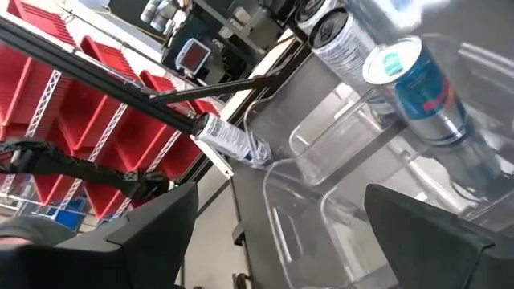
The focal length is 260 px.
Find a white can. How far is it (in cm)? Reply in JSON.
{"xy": [217, 132], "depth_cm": 48.4}
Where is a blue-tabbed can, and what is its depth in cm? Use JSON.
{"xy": [402, 71], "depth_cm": 21.8}
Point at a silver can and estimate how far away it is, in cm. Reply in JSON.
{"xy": [341, 43], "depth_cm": 27.8}
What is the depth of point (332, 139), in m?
0.439
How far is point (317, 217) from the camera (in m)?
0.395
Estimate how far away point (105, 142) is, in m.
2.004
